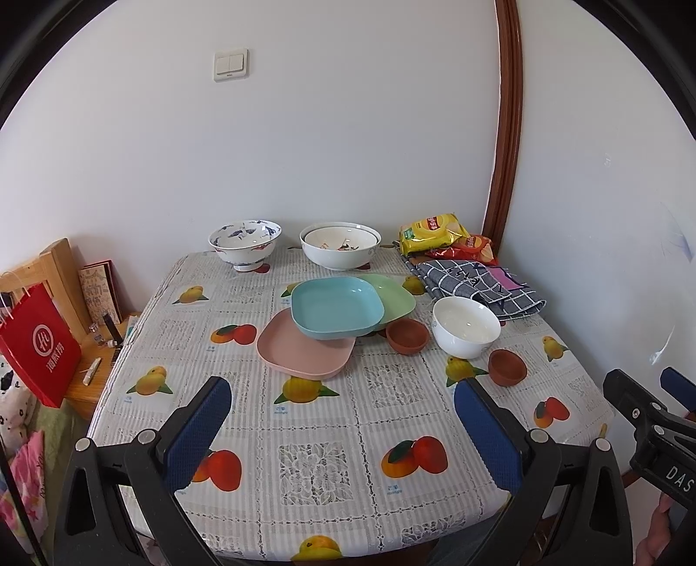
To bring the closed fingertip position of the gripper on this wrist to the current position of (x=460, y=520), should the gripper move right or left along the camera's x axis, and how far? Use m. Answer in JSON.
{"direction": "right", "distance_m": 0.132}

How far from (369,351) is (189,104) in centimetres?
74.4

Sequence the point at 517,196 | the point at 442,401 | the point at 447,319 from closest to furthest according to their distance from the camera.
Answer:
the point at 442,401
the point at 447,319
the point at 517,196

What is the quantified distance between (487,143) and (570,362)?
67.7cm

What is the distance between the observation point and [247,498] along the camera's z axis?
0.727ft

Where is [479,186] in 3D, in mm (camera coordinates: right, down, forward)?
(440, -377, 731)

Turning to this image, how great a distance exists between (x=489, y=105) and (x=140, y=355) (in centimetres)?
109.4

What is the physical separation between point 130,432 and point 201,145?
0.667 metres

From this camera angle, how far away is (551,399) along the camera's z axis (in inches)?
12.91

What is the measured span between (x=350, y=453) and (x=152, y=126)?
2.843 ft

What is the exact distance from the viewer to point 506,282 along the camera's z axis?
550mm

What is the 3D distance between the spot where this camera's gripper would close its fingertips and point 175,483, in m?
0.093

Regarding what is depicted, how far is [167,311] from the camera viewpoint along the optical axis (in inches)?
18.44

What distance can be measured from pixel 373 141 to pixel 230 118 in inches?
15.20

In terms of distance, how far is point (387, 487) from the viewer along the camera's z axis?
24.4 centimetres

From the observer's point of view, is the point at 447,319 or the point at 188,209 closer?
the point at 447,319

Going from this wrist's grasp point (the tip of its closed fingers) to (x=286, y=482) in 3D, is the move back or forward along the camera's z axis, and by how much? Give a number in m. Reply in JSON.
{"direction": "forward", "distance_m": 0.114}

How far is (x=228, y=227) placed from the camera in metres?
0.639

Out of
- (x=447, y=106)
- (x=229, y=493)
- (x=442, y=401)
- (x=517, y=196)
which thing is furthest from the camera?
(x=517, y=196)

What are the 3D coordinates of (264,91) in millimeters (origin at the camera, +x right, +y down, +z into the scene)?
(-200, -534, 498)

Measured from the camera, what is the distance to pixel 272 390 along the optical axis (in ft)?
1.144

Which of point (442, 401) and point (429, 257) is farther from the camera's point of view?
point (429, 257)

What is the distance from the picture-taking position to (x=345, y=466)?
10.49 inches

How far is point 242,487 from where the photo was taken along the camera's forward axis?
0.231 metres

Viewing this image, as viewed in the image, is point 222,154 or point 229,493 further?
point 222,154

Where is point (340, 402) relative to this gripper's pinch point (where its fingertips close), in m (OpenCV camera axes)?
(-0.004, 0.097, 0.209)

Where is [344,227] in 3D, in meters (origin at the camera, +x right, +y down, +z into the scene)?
(0.001, -0.205, 0.707)
